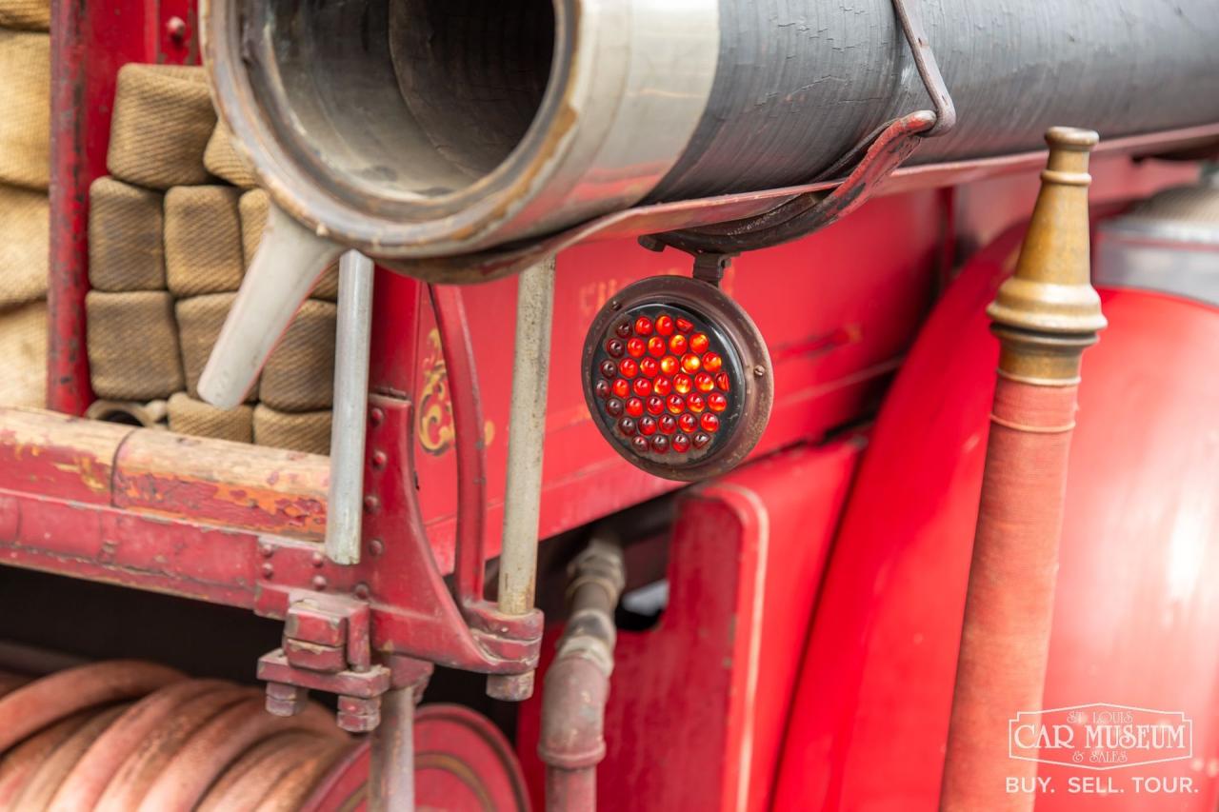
- What distance separates the brass nozzle seen at (x=1052, y=273) from point (x=402, y=219)?
- ~0.58 m
- Tell me how far into the scene the canvas hose stack seen at (x=189, y=273) sits, measured from the camera.
- Around 1.59 m.
- What depth does the camera see the red taillight seen at (x=677, y=377) at?
- The depth is 1.39 m.
- Work out how far the brass nozzle seen at (x=1052, y=273) is from the camera's viewpoint.
- Close to 1.51 m.
- Give me the range from the camera to the chrome pipe seen at (x=523, y=456).
- Approximately 1.44 m.
- What's the depth of the folded burlap hose seen at (x=160, y=126) in this frame?
- Roughly 1.57 m from the viewpoint.
- I need to know: is point (x=312, y=49) nearer the camera than point (x=145, y=411) is? (yes/no)
- Yes.
